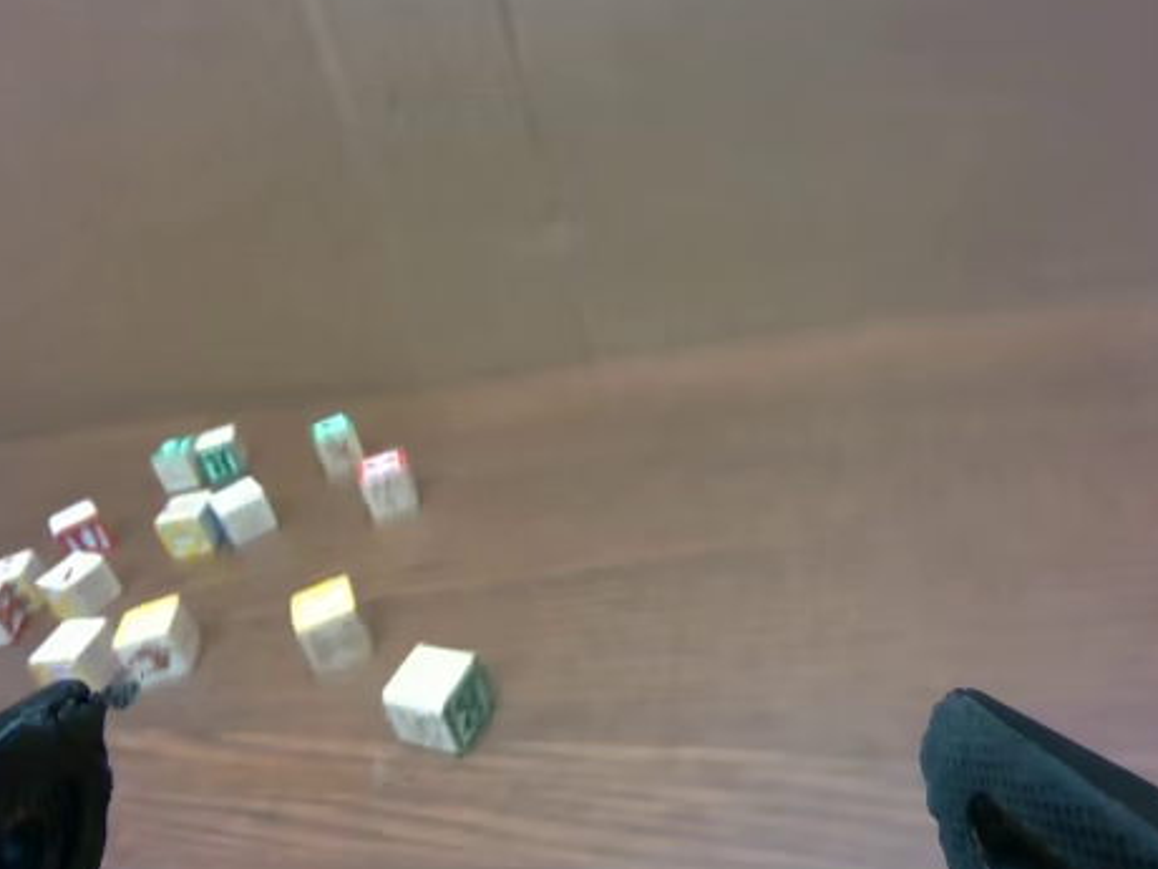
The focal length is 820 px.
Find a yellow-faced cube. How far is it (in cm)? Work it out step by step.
Pixel: (328, 623)
Endpoints: (315, 584), (344, 667)
Apparent size = sqrt((344 - 315)^2 + (667 - 584)^2) = 88 px
Physical size: about 4.3 cm
Distance from the camera = focal length * physical size / apparent size = 820 * 4.3 / 88 = 40.1 cm
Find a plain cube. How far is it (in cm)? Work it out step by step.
Pixel: (154, 638)
Endpoints: (143, 604), (168, 681)
Apparent size = sqrt((168 - 143)^2 + (681 - 604)^2) = 81 px
Physical size: about 4.2 cm
Distance from the camera = focal length * physical size / apparent size = 820 * 4.2 / 81 = 42.5 cm
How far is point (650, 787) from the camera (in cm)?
29.3
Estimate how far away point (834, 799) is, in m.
0.27
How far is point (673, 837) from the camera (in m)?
0.27
